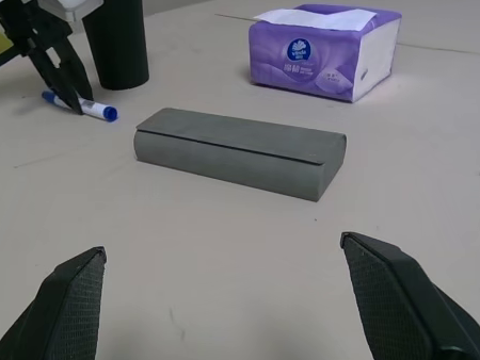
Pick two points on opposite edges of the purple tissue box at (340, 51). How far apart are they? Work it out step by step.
Physical size ≈ 14.9 cm
Opposite edges: (249, 39), (392, 59)
Size in the image = √((392 − 249)² + (59 − 39)²) = 144 px
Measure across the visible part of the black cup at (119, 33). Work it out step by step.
Physical size ≈ 6.3 cm
Opposite edges: (87, 36), (144, 32)
Size in the image = √((144 − 87)² + (36 − 32)²) = 57 px
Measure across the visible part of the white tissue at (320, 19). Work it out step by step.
Physical size ≈ 10.6 cm
Opposite edges: (259, 19), (370, 19)
Size in the image = 370 − 259 = 111 px
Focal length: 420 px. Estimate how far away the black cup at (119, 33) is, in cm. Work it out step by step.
Distance from the camera = focal length × physical size / size in the image = 420 × 6.3 / 57 = 46.4 cm
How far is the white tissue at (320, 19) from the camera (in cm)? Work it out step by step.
Distance from the camera = focal length × physical size / size in the image = 420 × 10.6 / 111 = 40.1 cm
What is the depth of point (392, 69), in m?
0.465
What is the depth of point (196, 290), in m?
0.230
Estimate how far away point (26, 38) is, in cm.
40.0
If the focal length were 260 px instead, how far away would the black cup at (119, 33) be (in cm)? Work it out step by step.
Distance from the camera = focal length × physical size / size in the image = 260 × 6.3 / 57 = 28.7 cm
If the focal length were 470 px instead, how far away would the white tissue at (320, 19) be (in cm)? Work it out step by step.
Distance from the camera = focal length × physical size / size in the image = 470 × 10.6 / 111 = 44.9 cm
